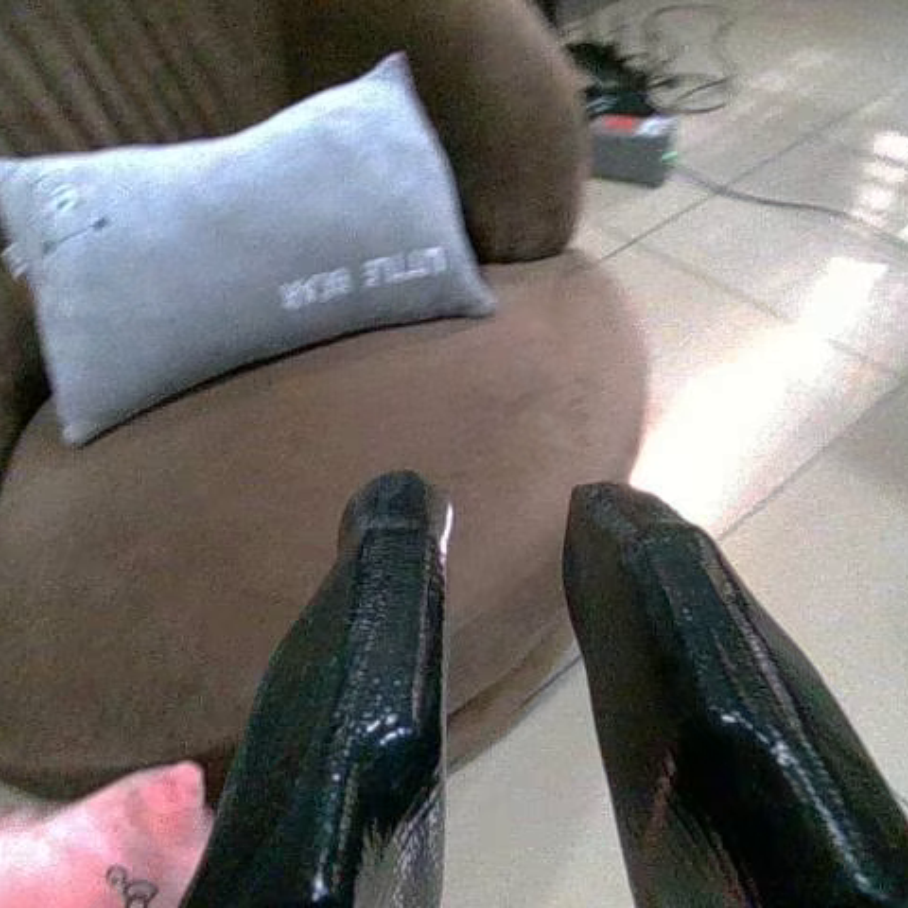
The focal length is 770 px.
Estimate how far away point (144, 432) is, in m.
0.671
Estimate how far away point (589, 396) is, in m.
0.653
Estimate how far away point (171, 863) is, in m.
0.479
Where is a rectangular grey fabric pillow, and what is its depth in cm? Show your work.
Position in the image: (233, 237)
Endpoints: (33, 302), (449, 169)
Apparent size = sqrt((449 - 33)^2 + (302 - 169)^2) = 437 px
Real size: about 37.6 cm
Distance = focal length * real size / apparent size = 770 * 37.6 / 437 = 66.3 cm
